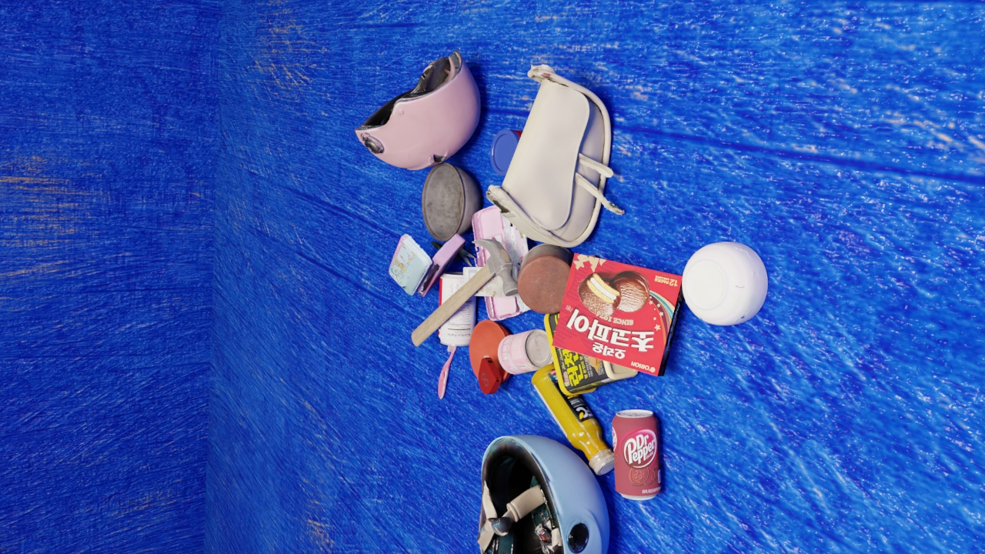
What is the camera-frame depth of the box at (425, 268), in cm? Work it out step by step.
Edges: (397, 244), (464, 243)
Actual span across the line of sight ≈ 12.5 cm
Apparent span = √((464 - 397)² + (244 - 243)²) = 67 px
Focal length ≈ 710 px
Depth = focal length × actual span / apparent span = 710 × 12.5 / 67 = 132.5 cm
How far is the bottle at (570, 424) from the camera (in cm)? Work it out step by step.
Edges: (540, 368), (610, 471)
Actual span across the line of sight ≈ 19.3 cm
Apparent span = √((610 - 540)² + (471 - 368)²) = 125 px
Depth = focal length × actual span / apparent span = 710 × 19.3 / 125 = 109.6 cm
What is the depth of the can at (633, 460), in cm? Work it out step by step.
Edges: (634, 409), (638, 500)
Actual span across the line of sight ≈ 12.7 cm
Apparent span = √((638 - 634)² + (500 - 409)²) = 91 px
Depth = focal length × actual span / apparent span = 710 × 12.7 / 91 = 99.1 cm
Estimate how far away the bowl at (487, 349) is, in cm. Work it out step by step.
Edges: (489, 320), (489, 392)
Actual span across the line of sight ≈ 13.1 cm
Apparent span = 392 - 320 = 72 px
Depth = focal length × actual span / apparent span = 710 × 13.1 / 72 = 129.2 cm
